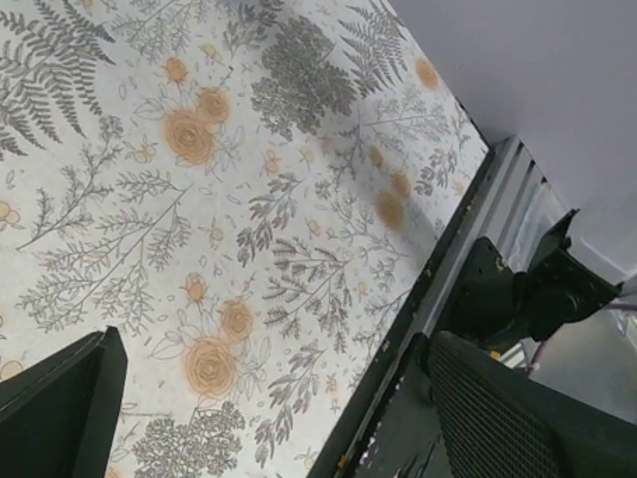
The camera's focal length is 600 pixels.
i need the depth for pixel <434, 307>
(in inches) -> Roughly 22.9 in
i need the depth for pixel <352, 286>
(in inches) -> Roughly 20.4 in
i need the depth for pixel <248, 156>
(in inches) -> Roughly 19.1 in
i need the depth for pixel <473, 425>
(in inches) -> Roughly 4.5 in
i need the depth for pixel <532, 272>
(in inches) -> Roughly 20.7 in
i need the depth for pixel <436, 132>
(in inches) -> Roughly 27.2 in
